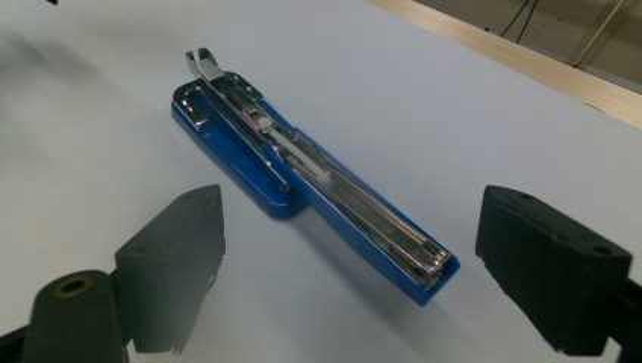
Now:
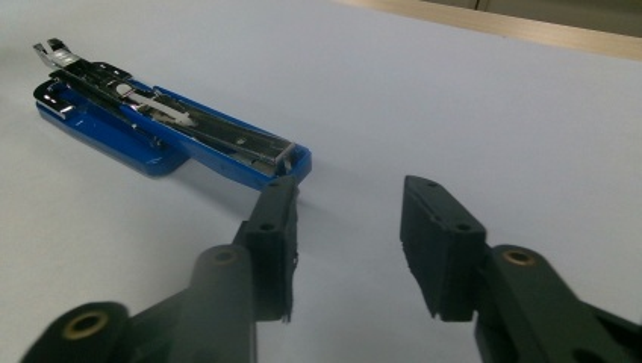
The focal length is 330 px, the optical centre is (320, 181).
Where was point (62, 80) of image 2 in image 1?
[201, 90]
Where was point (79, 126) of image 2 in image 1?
[207, 139]
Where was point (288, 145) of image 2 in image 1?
[441, 253]
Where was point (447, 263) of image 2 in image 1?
on the gripper
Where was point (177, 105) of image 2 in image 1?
[317, 157]
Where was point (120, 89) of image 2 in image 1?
[261, 123]
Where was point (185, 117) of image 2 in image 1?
[326, 176]
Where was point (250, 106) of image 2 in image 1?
[373, 157]
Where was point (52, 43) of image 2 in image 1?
[200, 51]
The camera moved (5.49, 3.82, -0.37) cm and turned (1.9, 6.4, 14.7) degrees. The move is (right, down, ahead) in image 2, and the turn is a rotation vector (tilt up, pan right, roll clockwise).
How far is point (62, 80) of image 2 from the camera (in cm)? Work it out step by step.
Match in image 1: (201, 90)
Lens distortion: small
With the camera's turn undone = (201, 90) rotated by (-1.9, -6.4, -14.7) degrees = (140, 137)
Shift in x = 140 - 62 = 78 px
Pixels from centre = 140 - 320 = -180 px
Depth = (focal length · move right - pixels from centre · move ahead) / shift = (330 · 5.49 - (-180) · (-0.37)) / 78 = (1811.7 - 66.6) / 78 = 1745.1 / 78 = 22.4 cm
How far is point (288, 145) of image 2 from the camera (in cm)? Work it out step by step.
Match in image 1: (441, 253)
Lens distortion: small
With the camera's turn undone = (441, 253) rotated by (-1.9, -6.4, -14.7) degrees = (417, 234)
Shift in x = 417 - 288 = 129 px
Pixels from centre = 417 - 320 = 97 px
Depth = (focal length · move right - pixels from centre · move ahead) / shift = (330 · 5.49 - 97 · (-0.37)) / 129 = (1811.7 - (-35.89)) / 129 = 1847.59 / 129 = 14.3 cm
